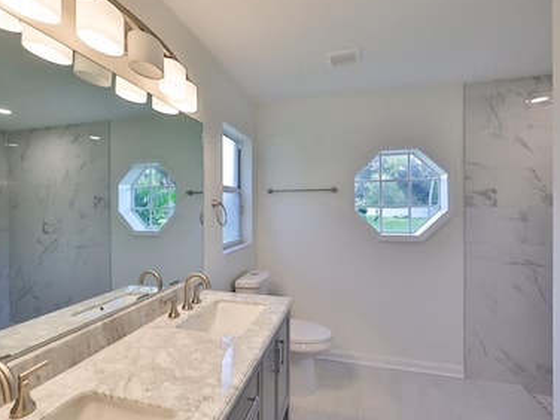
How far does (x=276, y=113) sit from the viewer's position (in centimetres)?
293

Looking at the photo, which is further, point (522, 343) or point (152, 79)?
point (522, 343)

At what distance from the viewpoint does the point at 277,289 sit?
2.97 m

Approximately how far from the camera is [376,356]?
2.79 metres

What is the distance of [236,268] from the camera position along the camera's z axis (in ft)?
8.23

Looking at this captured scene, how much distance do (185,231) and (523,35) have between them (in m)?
2.30

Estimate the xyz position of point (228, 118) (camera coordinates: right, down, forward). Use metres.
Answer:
(-0.41, -0.70, 2.32)

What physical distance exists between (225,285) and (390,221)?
1.54m

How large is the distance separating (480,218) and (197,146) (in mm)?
2275

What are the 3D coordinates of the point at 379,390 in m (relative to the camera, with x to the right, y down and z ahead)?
(0.71, 1.34, 2.43)

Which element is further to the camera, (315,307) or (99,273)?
(315,307)

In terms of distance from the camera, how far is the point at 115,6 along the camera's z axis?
3.50ft

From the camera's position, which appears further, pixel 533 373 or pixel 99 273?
pixel 533 373

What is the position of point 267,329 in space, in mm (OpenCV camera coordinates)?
(-63, 488, 1289)

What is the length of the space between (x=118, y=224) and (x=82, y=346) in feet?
1.60

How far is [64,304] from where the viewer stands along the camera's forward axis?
1062 mm

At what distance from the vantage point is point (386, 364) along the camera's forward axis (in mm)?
2772

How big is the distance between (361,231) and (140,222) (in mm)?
1943

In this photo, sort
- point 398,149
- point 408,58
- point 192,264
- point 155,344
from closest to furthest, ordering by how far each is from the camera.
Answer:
point 155,344
point 192,264
point 408,58
point 398,149

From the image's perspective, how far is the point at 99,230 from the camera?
1.21 m

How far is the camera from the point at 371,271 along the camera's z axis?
2.79 m

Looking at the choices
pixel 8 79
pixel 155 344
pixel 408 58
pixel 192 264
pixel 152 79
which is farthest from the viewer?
pixel 408 58

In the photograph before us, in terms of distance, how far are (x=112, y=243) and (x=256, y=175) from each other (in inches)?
71.8
